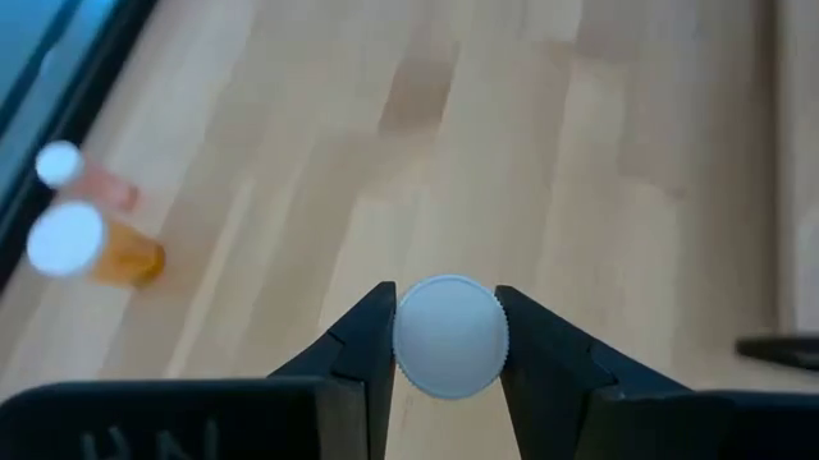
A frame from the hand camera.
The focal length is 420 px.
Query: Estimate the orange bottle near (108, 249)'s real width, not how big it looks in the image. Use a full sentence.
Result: The span of the orange bottle near (108, 249) from edge to edge is 40 mm.
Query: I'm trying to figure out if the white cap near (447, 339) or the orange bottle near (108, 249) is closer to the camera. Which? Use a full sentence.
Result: Comparing how far the white cap near (447, 339) and the orange bottle near (108, 249) are from the camera, the nearer is the white cap.
